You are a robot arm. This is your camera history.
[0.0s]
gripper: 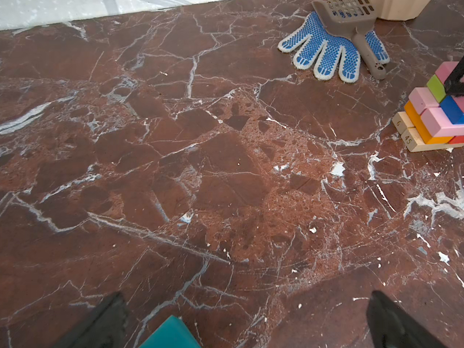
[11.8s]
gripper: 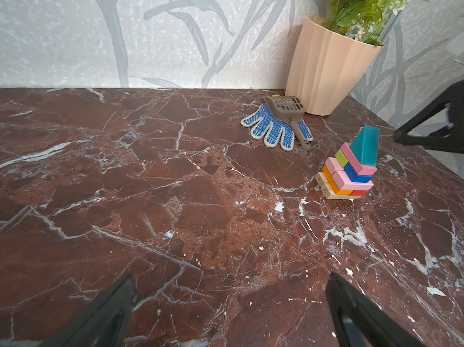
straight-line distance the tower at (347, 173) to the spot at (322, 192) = 5.3 centimetres.
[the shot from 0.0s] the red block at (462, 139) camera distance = 27.0 centimetres.
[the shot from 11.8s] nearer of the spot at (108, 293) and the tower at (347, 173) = The spot at (108, 293).
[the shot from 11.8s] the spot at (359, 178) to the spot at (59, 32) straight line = 60.5 centimetres.
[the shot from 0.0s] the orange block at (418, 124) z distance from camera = 28.1 centimetres.
